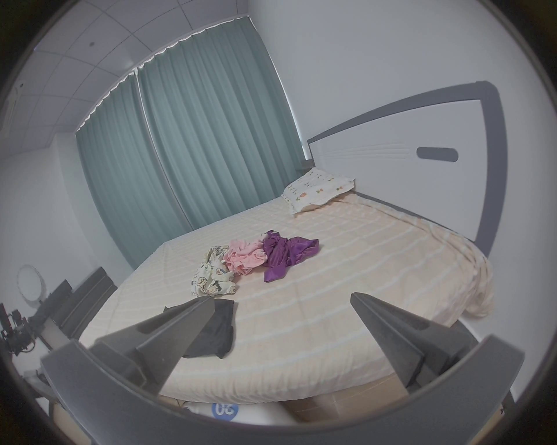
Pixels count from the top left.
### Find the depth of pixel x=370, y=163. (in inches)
25.5in

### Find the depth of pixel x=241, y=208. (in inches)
73.3in

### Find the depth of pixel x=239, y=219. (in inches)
51.2in

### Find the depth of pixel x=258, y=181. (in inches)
69.7in

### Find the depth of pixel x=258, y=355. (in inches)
11.0in

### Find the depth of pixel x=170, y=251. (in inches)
46.2in

